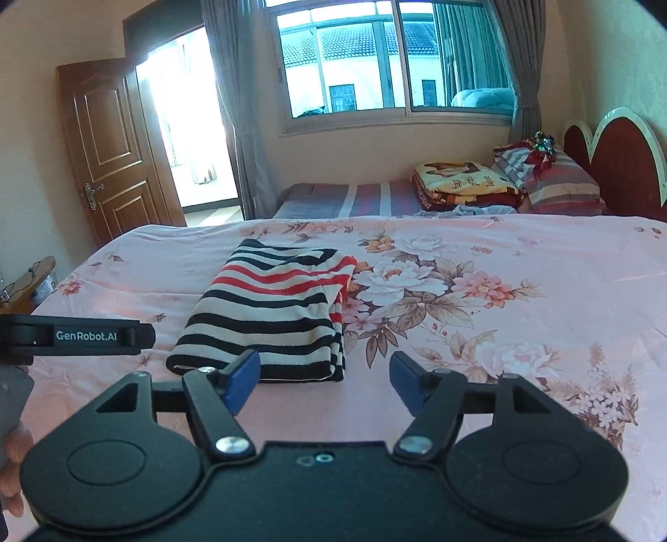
Determine whether pixel (313, 103) or the wooden door at pixel (113, 154) is closer to the camera. Tell me briefly. The closer one is the wooden door at pixel (113, 154).
What is the distance between the camera and pixel (372, 76)? Tell me briefly. Maybe 2.0 m.
Are the camera and pixel (206, 174) separated by more than 1.4 m? Yes.
distance camera pixel (579, 184)
Tell me briefly. Somewhere near 1.1 m.
Give me the range from the camera to pixel (407, 69). Tell me briefly. Estimated at 1.6 m.
Estimate the camera's range to pixel (224, 312). Tell me briefly. It's 0.4 m away.
